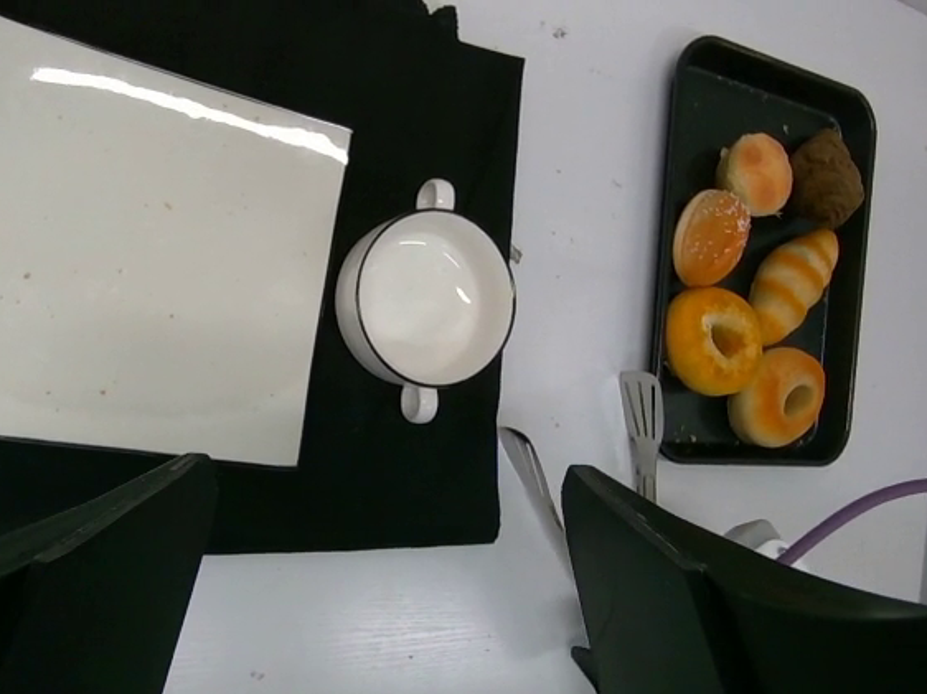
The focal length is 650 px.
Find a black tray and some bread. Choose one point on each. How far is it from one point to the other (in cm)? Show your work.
Black tray: pixel (731, 89), depth ≈ 54.7 cm
Bread: pixel (794, 277), depth ≈ 54.6 cm
Gap across the image ≈ 16.9 cm
Depth gap = 54.7 - 54.6 = 0.1 cm
Total distance = √(gap across the image² + depth gap²) = √(16.9² + 0.1²) = 16.9 cm
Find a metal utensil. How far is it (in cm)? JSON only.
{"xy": [639, 386], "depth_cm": 50.8}
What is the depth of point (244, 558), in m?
0.409
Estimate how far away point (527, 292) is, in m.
0.478
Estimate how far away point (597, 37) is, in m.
0.492
